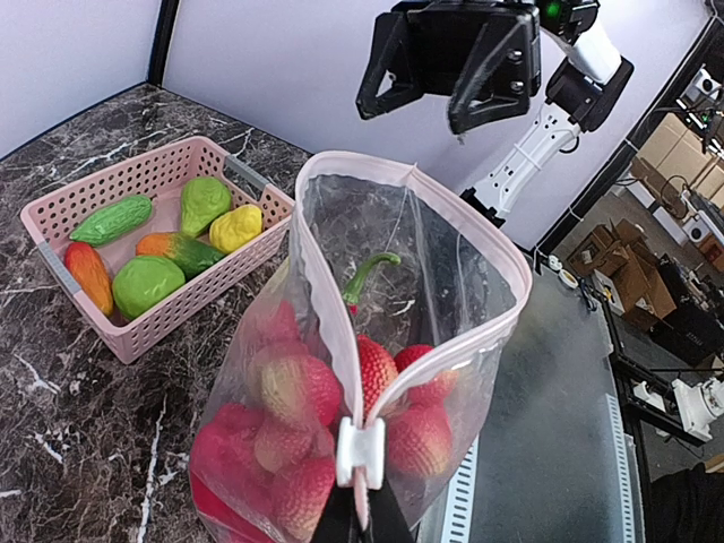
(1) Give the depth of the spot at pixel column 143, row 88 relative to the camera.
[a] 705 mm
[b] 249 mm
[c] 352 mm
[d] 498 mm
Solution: a
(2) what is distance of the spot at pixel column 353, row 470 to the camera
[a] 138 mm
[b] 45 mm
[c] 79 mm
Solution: c
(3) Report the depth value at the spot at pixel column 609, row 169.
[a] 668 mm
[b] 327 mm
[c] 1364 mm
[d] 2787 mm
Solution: a
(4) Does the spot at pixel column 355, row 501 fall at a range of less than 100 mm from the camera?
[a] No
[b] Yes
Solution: b
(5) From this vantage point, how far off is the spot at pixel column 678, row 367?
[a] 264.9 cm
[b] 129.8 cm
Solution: a
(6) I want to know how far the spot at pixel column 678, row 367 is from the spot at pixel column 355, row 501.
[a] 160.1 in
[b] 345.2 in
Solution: a
